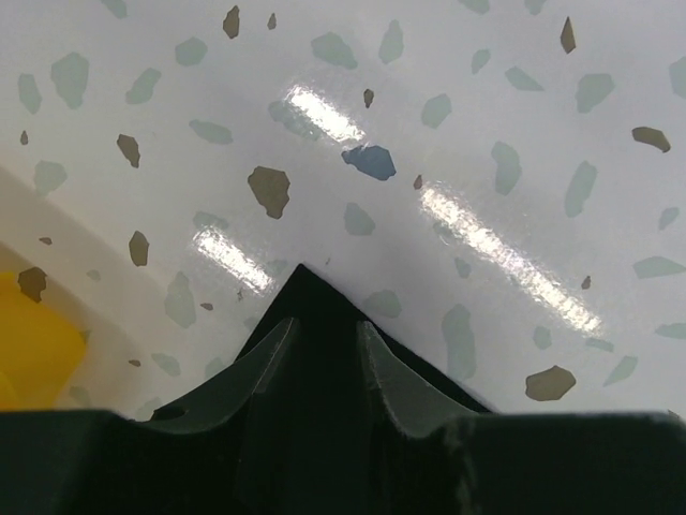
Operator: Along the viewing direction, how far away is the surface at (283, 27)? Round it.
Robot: Approximately 14 cm.
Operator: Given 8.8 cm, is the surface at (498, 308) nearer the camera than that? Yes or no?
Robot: no
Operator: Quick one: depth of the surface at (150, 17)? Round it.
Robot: Looks like 15 cm.
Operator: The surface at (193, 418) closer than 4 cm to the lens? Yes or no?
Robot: no
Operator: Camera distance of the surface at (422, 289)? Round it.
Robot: Roughly 16 cm from the viewpoint.
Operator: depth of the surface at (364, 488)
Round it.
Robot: Maybe 17 cm.
